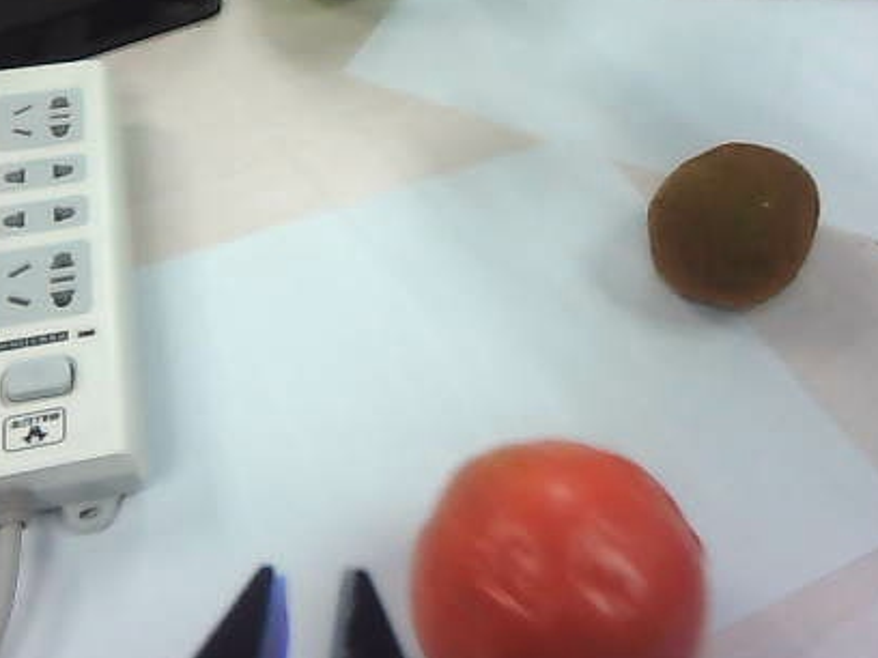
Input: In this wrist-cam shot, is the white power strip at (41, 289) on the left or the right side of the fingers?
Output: left
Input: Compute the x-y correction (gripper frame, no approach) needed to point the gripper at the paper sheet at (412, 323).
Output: right: 0.8 cm, down: 14.7 cm
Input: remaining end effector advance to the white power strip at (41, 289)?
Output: 21.4 cm
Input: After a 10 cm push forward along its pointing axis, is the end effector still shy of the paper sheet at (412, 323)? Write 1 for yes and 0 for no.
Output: 1
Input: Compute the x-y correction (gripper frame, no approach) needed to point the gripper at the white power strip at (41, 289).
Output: left: 11.9 cm, down: 11.4 cm
